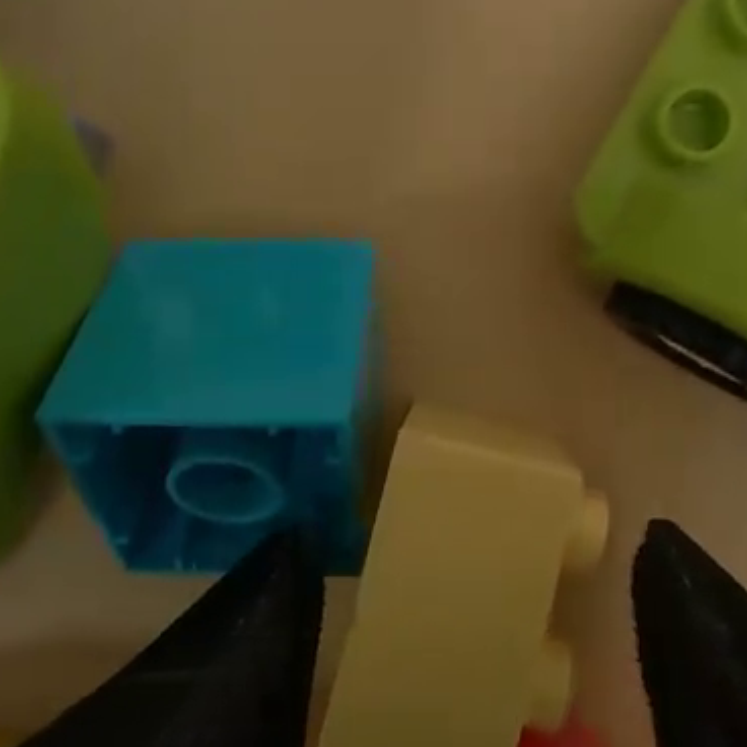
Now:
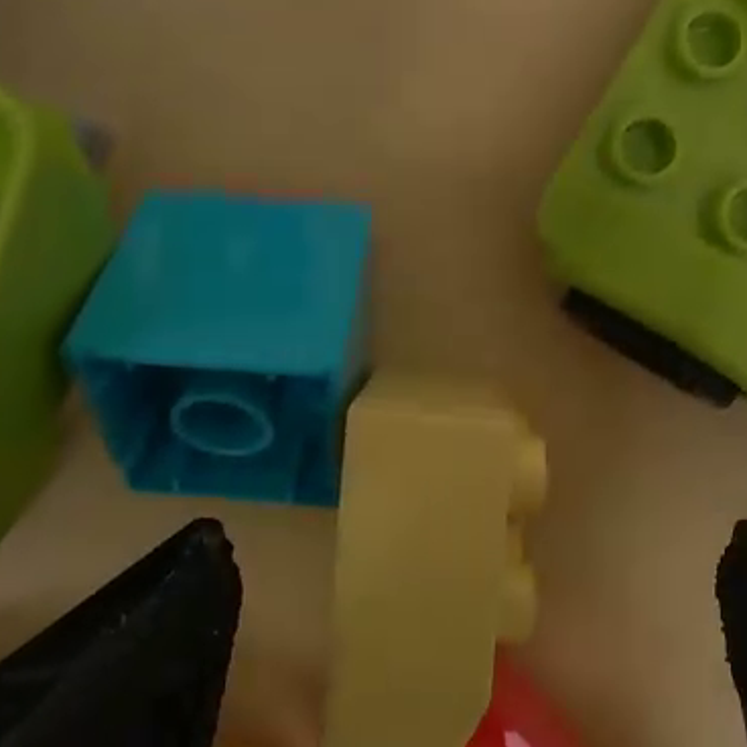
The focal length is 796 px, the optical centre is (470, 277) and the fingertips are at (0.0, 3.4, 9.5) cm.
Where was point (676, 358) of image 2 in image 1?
[743, 353]
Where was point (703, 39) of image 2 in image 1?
out of view
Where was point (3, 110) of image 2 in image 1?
out of view
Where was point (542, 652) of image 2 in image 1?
[586, 716]
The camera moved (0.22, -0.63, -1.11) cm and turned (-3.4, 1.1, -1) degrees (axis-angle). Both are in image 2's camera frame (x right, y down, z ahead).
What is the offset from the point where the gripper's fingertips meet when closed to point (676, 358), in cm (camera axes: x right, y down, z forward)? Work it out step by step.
Match in image 1: (743, 353)
Lens distortion: small
With the camera's turn undone = (743, 353) rotated by (3.4, -1.1, 1) degrees = (724, 310)
Parallax in x = 724 - 676 = 48 px
Pixels from centre = 724 - 470 = 254 px
Depth = (focal length · move right - pixels from centre · move ahead) / parallax = (796 · 0.22 - 254 · (-1.11)) / 48 = (175.12 - (-281.94)) / 48 = 457.06 / 48 = 9.5 cm
Right of the camera = (x - centre x) · depth / focal length = (676 - 470) · 9.5 / 796 = 2.5 cm
Down from the camera = (y - centre y) · depth / focal length = (358 - 277) · 9.5 / 796 = 1.0 cm
From the fingertips = (right, down, depth) - fingertips = (2.5, 1.0, 9.5) - (0.0, 3.4, 9.5) = (2.5, -2.4, 0.0) cm
Would closing now pinch that exact spot? no
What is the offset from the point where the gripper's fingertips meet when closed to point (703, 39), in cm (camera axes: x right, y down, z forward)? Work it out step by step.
Match in image 1: out of view, so can't triangulate
Depth ≈ 10.5 cm
Right of the camera = (x - centre x) · depth / focal length = (703 - 470) · 10.5 / 796 = 3.1 cm
Down from the camera = (y - centre y) · depth / focal length = (39 - 277) · 10.5 / 796 = -3.1 cm
From the fingertips = (right, down, depth) - fingertips = (3.1, -3.1, 10.5) - (0.0, 3.4, 9.5) = (3.1, -6.5, 1.0) cm
Would closing now pinch that exact spot? no
